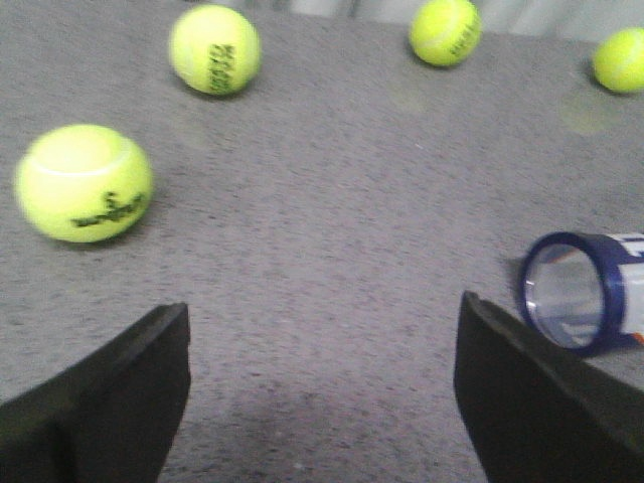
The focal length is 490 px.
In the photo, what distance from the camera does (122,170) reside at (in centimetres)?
27.1

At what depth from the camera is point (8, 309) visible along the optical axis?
268mm

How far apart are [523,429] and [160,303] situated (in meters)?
0.241

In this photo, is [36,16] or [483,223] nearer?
[483,223]

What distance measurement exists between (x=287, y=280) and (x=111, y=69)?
235 mm

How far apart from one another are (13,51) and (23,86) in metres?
0.045

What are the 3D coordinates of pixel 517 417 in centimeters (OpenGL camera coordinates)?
(3.4, -3.4, -8.6)

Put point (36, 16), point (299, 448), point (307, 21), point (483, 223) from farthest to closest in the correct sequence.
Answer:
1. point (307, 21)
2. point (36, 16)
3. point (483, 223)
4. point (299, 448)

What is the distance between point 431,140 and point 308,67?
134mm

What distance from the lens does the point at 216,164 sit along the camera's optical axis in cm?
36.3

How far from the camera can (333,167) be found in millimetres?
387

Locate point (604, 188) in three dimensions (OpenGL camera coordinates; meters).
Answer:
(0.248, 0.027, -0.439)

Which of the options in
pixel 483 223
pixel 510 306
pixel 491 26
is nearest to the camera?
pixel 510 306

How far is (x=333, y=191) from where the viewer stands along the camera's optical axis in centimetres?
37.1

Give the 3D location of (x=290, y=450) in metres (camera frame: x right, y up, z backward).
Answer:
(-0.017, -0.118, -0.254)

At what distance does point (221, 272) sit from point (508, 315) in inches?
9.13

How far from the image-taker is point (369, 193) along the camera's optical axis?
37.8 centimetres

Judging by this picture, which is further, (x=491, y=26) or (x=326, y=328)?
(x=491, y=26)

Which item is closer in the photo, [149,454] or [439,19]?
[149,454]

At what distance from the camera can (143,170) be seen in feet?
0.939

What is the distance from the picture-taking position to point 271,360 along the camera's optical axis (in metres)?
0.281

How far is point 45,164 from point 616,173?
0.458m

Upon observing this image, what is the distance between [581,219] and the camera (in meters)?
0.408
